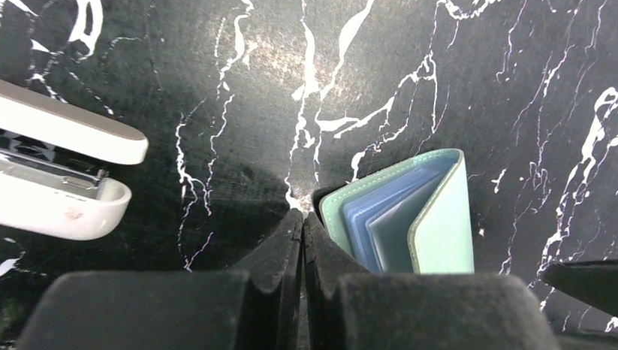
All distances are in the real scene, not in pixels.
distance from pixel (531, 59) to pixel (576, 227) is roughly 138 mm
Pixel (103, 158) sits 103 mm from the camera.
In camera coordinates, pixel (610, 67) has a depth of 211 mm.
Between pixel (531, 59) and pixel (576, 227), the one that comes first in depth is pixel (531, 59).
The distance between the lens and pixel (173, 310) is 31 mm.
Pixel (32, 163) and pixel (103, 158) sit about 22 mm from each other.
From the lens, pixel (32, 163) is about 101 mm away.
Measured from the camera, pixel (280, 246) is 98 mm away.
